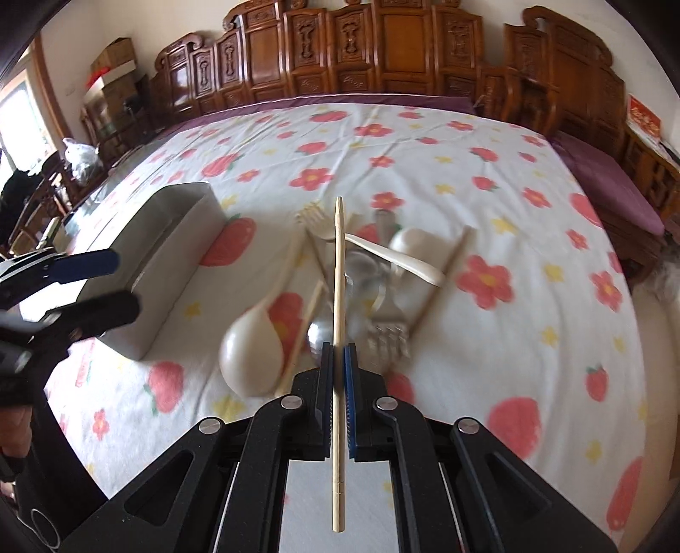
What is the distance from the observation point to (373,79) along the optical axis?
894 millimetres

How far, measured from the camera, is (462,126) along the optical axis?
39.5 cm

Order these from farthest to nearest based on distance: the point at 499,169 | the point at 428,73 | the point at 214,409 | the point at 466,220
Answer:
the point at 428,73 > the point at 499,169 > the point at 466,220 > the point at 214,409

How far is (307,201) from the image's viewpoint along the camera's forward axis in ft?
0.955

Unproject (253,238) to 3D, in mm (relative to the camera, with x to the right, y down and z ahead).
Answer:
(-91, -52, 266)

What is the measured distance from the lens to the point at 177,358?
0.636ft

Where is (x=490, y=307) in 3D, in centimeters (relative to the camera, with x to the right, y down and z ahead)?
(12.3, 1.6, 18.7)

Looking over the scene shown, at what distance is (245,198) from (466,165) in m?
0.307

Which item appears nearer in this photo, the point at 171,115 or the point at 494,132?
the point at 494,132

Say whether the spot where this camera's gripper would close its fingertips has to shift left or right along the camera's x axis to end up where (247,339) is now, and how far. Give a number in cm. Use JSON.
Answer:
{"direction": "left", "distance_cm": 6.3}

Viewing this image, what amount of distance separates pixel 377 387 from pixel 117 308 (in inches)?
4.70

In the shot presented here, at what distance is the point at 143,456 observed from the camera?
0.461ft

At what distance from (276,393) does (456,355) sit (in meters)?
0.131

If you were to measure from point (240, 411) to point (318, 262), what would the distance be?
142 millimetres

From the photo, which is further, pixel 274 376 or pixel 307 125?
pixel 307 125

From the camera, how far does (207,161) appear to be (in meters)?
0.424

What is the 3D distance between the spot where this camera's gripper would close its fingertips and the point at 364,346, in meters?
0.055

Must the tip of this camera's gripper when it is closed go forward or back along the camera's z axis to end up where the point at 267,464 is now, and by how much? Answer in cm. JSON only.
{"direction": "back", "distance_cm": 7.8}

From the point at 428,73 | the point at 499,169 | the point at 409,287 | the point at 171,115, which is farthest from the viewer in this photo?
the point at 171,115

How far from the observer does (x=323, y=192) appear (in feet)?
0.977

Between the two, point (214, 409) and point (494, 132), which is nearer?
point (214, 409)

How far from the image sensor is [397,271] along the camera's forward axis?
20.3cm

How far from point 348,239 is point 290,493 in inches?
8.16

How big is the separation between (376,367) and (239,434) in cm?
12.0

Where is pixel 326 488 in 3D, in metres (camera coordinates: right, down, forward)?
(-0.008, 0.127, 0.129)

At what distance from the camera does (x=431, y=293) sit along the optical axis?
0.202 m

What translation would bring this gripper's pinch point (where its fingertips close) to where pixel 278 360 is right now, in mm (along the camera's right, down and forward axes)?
(-42, 13, 41)
